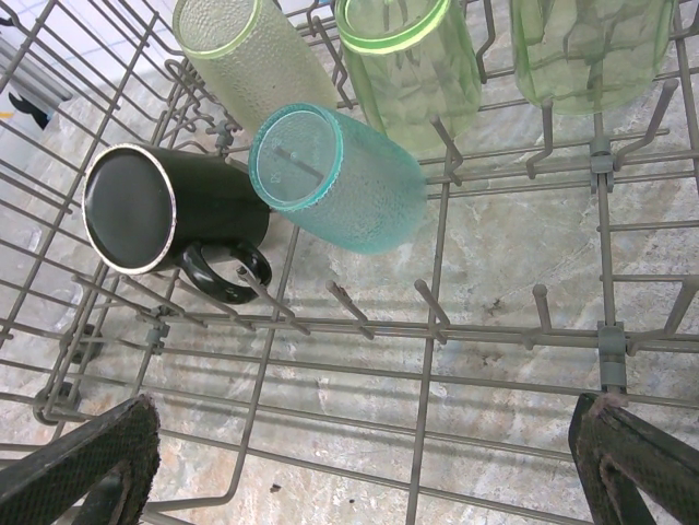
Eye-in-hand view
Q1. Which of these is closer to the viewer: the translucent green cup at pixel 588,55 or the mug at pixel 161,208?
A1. The translucent green cup, I think.

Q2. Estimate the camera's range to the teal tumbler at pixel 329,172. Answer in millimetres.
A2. 199 millimetres.

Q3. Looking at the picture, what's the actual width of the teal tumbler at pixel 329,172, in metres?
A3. My estimate is 0.06 metres.

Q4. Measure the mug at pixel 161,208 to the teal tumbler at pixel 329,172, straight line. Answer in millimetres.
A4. roughly 116 millimetres

